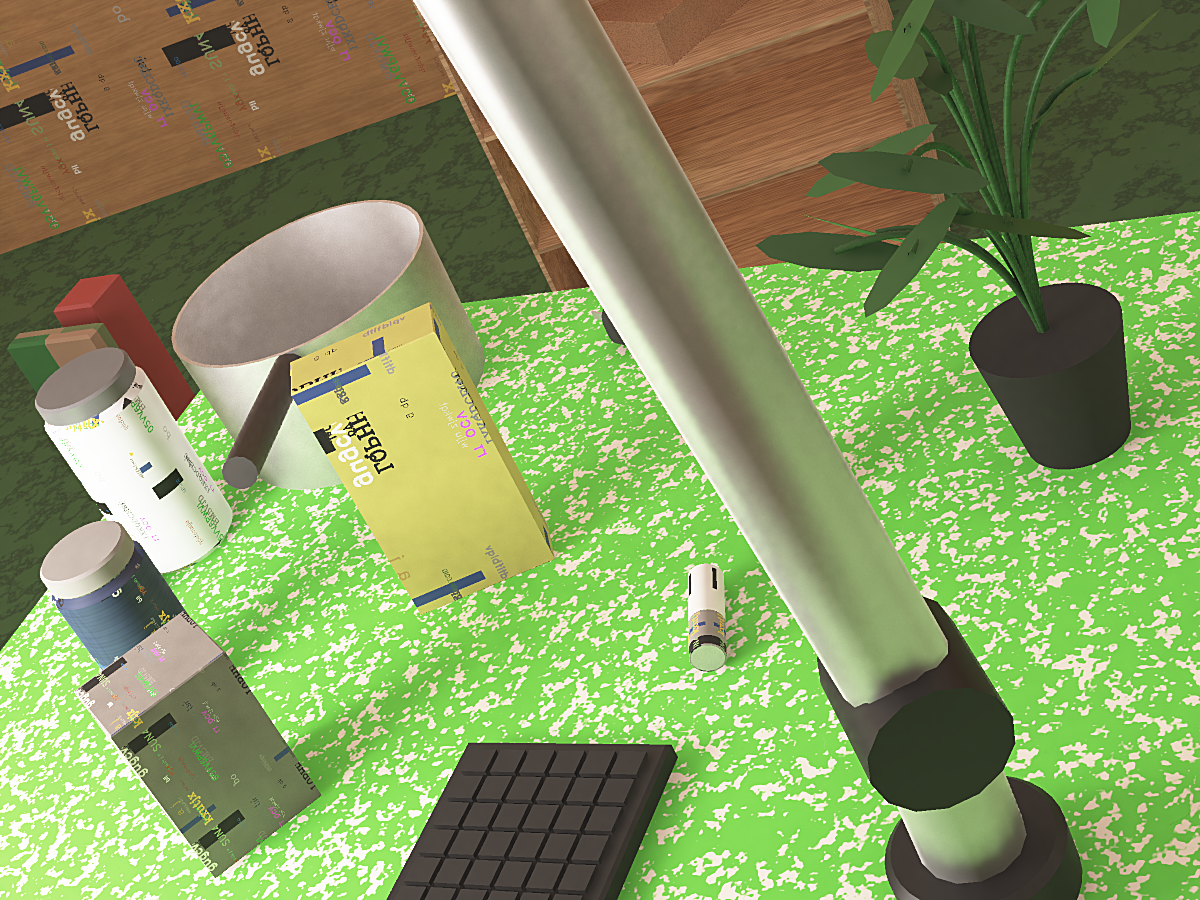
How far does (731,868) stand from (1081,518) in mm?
280

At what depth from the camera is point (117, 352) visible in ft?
4.491

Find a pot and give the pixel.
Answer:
[298,307]

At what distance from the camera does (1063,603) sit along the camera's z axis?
3.439 ft

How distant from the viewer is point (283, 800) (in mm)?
1146

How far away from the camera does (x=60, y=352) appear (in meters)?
2.445

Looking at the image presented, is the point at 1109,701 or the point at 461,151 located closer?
the point at 1109,701

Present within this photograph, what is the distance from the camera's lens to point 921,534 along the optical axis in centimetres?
113.6

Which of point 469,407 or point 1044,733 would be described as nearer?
point 1044,733

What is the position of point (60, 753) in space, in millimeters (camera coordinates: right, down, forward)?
(-349, 196, 1296)

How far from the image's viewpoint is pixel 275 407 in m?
1.279

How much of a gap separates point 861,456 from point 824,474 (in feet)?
1.511

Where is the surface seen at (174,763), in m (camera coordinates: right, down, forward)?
(-0.234, 0.172, 1.100)

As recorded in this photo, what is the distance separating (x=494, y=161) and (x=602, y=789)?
1639mm

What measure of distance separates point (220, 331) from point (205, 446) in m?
0.096

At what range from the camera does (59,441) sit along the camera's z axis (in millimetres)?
1353

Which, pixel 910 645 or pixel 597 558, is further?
pixel 597 558

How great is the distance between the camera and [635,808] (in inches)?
40.59
